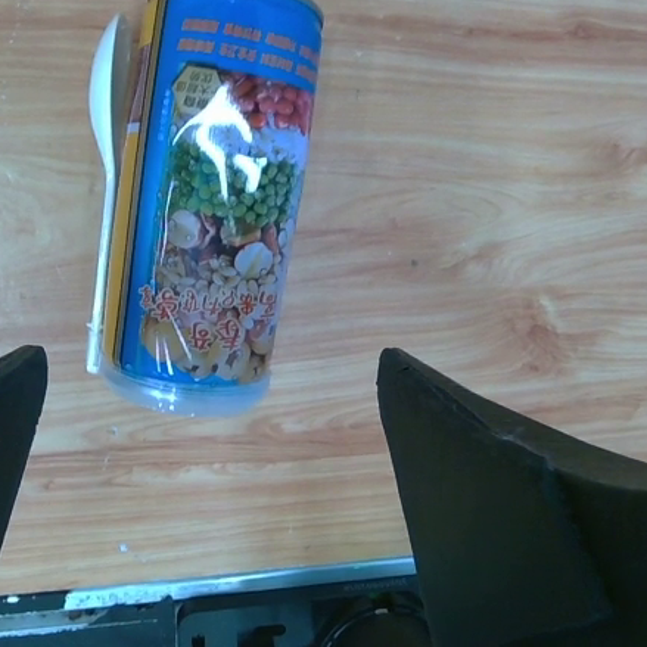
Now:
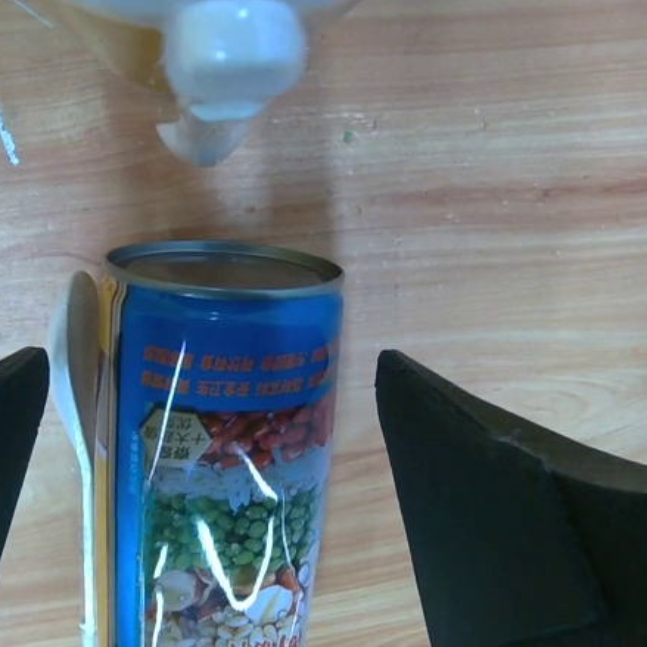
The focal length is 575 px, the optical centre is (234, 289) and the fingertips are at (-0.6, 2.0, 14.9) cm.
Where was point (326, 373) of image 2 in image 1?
[308, 73]
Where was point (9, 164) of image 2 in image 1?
out of view
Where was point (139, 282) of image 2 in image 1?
out of view
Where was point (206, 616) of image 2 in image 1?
[205, 260]
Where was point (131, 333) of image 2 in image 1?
[174, 12]
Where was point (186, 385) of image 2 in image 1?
[211, 46]
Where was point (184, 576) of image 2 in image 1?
[192, 219]
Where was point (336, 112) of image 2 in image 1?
out of view
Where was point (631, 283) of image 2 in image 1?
[532, 113]
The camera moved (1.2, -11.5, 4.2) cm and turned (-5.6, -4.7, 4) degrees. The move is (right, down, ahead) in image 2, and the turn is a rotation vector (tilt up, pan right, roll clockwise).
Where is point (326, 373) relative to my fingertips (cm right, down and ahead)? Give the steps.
In image 1: (308, 73)
Lens distortion: small
Without the rotation = (308, 73) rotated by (5.6, 4.7, -4) degrees = (343, -4)
Disparity in y = -4 − 373 = -377 px
Pixels from centre = -4 − 289 = -293 px
Depth = (focal length × move down − pixels from centre × move ahead) / disparity = (575 × (-11.5) − (-293) × 4.2) / (-377) = (-6612.5 − (-1230.6)) / (-377) = -5381.9 / (-377) = 14.3 cm
Right of the camera = (x − centre x) × depth / focal length = (326 − 234) × 14.3 / 575 = 2.3 cm
Down from the camera = (y − centre y) × depth / focal length = (373 − 289) × 14.3 / 575 = 2.1 cm
From the fingertips = (right, down, depth) − fingertips = (2.3, 2.1, 14.3) − (-0.6, 2.0, 14.9) = (2.9, 0.1, -0.6) cm
If I closed now, would that point be between the fingertips? maybe
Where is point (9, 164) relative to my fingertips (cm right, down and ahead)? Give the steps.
In image 1: out of view, so can't triangulate
Estimated depth ≈ 17.7 cm
Right of the camera = (x − centre x) × depth / focal length = (9 − 234) × 17.7 / 575 = -6.9 cm
Down from the camera = (y − centre y) × depth / focal length = (164 − 289) × 17.7 / 575 = -3.8 cm
From the fingertips = (right, down, depth) − fingertips = (-6.9, -3.8, 17.7) − (-0.6, 2.0, 14.9) = (-6.3, -5.8, 2.8) cm
If I closed now, would that point be between the fingertips? no
